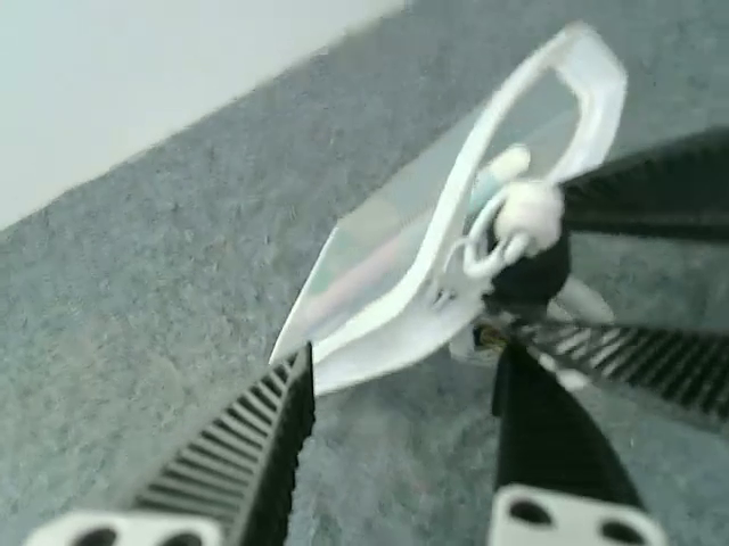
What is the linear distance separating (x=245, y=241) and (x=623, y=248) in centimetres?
23.9

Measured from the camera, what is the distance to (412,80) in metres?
0.397

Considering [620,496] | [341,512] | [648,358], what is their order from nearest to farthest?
[620,496], [648,358], [341,512]

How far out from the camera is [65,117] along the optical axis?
16.61 inches

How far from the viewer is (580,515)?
7.0 cm

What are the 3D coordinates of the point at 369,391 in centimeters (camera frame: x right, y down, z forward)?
(0.3, 6.4, 28.5)

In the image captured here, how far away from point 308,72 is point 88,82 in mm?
175

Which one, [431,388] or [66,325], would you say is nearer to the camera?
[431,388]

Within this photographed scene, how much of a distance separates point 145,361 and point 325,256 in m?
0.134

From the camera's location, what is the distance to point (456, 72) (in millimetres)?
388

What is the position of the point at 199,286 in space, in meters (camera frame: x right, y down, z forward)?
(-0.112, 0.007, 0.351)

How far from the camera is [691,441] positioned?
0.778 ft

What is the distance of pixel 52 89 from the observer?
404 millimetres

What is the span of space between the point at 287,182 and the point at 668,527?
30.2 cm

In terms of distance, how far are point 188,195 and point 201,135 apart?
6.3 cm

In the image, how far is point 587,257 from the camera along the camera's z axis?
0.292 metres

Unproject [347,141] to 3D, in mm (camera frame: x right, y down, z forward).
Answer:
(-12, -100, 382)

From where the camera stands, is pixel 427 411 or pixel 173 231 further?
pixel 173 231

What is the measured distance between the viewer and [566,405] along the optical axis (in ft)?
0.324

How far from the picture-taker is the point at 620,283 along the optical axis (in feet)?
0.920

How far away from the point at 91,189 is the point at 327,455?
0.310 metres

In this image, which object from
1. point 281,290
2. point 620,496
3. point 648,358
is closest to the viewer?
point 620,496

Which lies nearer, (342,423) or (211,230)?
(342,423)
